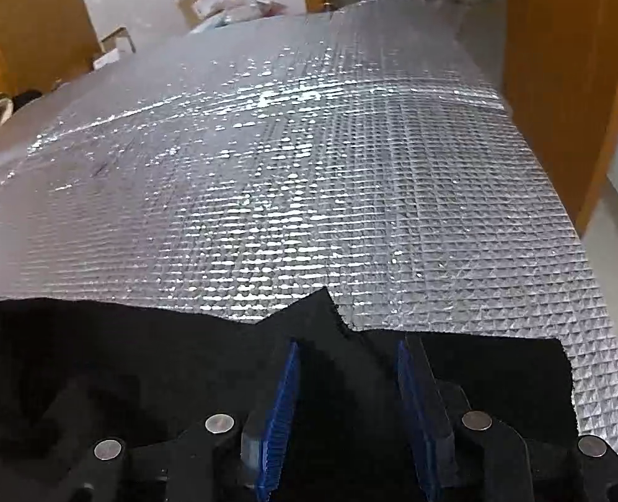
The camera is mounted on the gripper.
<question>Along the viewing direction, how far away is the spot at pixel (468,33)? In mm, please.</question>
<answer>1409 millimeters</answer>
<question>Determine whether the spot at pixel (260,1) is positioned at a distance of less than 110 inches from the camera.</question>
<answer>yes</answer>
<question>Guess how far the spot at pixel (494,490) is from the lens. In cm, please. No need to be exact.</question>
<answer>5 centimeters</answer>
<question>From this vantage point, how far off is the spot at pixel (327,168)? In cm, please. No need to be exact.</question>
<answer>22 centimeters</answer>
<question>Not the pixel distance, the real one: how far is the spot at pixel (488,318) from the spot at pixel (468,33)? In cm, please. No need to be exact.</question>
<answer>174 centimeters</answer>
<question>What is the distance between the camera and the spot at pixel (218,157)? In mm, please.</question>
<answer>261 millimeters</answer>
